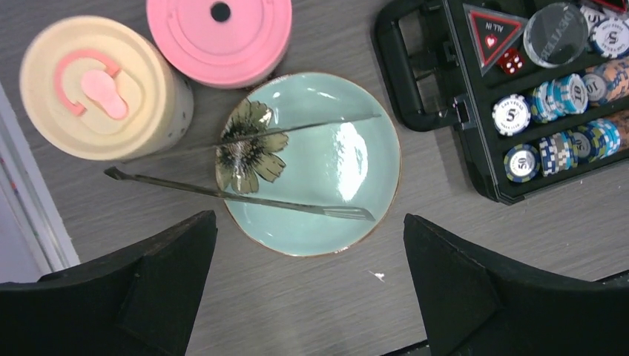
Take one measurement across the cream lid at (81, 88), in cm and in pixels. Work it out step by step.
Physical size ≈ 12.0 cm
Edges: (20, 88), (172, 88)
Size in pixels = 172 − 20 = 152 px
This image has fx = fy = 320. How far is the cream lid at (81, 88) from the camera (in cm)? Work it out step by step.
Distance = focal length × physical size / size in pixels = 320 × 12.0 / 152 = 25.3 cm
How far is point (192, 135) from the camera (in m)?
0.35
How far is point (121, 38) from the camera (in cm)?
25.8
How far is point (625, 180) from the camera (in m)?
0.39
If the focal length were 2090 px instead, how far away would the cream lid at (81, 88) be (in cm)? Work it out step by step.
Distance = focal length × physical size / size in pixels = 2090 × 12.0 / 152 = 165.0 cm
